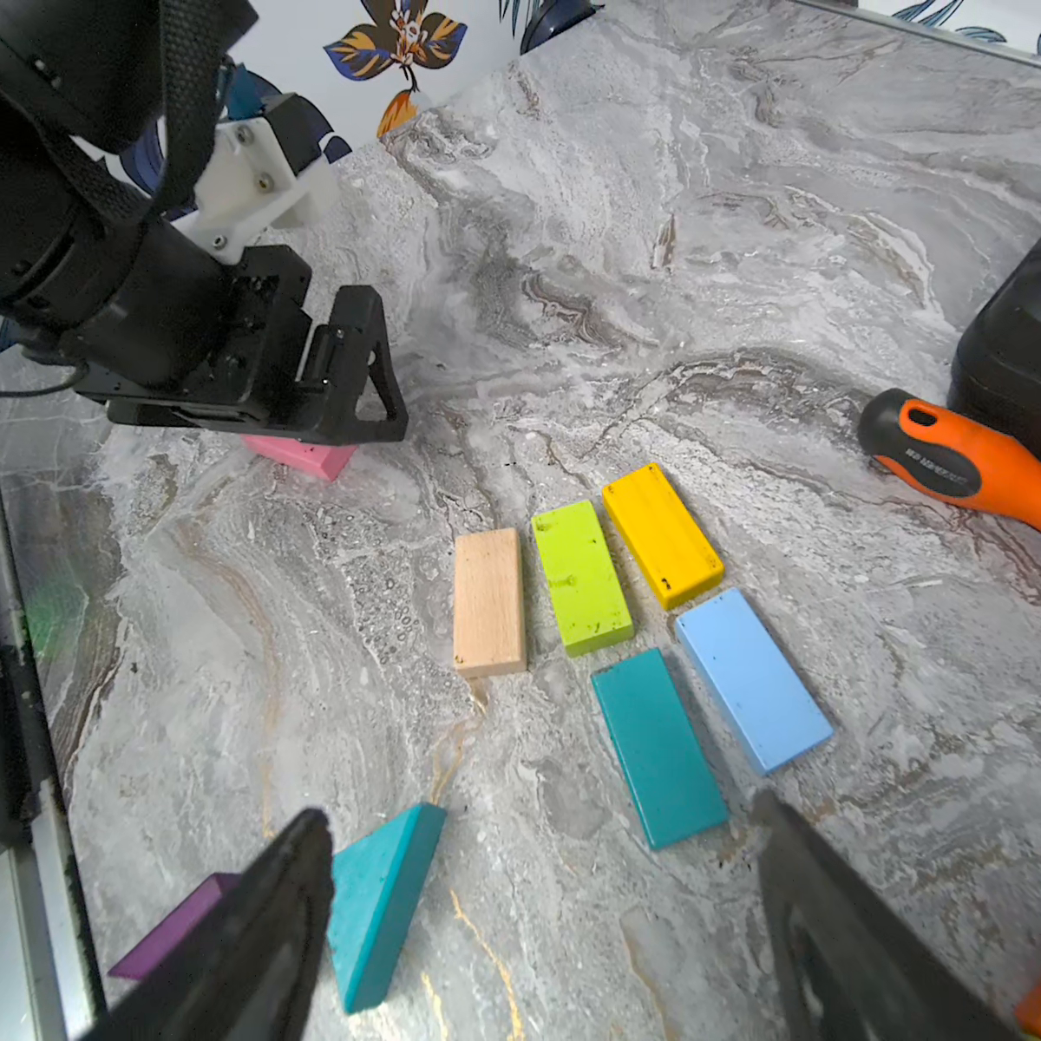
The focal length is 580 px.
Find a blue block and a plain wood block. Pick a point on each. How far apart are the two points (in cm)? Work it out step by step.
Blue block: at (739, 659), depth ≈ 22.3 cm
Plain wood block: at (490, 641), depth ≈ 24.1 cm
Difference across the image ≈ 9.7 cm
Depth difference = 24.1 − 22.3 = 1.8 cm
Total distance = √(difference across the image² + depth difference²) = √(9.7² + 1.8²) = 9.9 cm
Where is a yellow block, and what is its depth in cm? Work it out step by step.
Pixel: (670, 547)
Edges: (628, 474), (698, 595)
Apparent size = √((698 − 628)² + (595 − 474)²) = 140 px
Physical size ≈ 6.1 cm
Depth = focal length × physical size / apparent size = 580 × 6.1 / 140 = 25.3 cm
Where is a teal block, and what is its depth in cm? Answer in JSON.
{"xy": [380, 869], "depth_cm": 19.0}
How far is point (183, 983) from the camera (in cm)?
6.2
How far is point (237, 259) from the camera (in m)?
0.243
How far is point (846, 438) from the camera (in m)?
0.280
